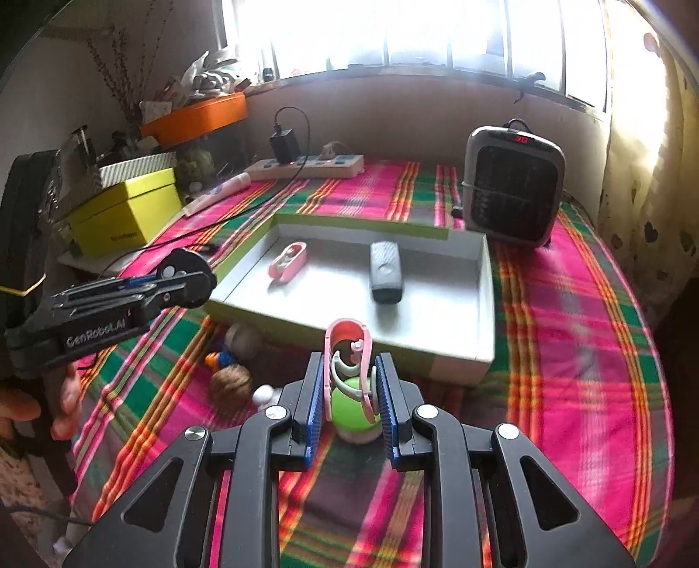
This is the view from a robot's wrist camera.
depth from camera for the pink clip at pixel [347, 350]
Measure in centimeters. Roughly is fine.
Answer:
13 centimeters
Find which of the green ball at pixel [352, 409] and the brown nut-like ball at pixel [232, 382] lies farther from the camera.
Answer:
the brown nut-like ball
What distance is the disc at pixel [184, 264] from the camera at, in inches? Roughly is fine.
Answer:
7 inches
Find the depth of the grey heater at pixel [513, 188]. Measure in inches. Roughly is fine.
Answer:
9 inches
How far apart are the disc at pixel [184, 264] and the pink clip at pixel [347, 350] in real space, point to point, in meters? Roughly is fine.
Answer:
0.14 meters
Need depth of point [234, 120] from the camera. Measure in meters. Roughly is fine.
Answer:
0.51 meters
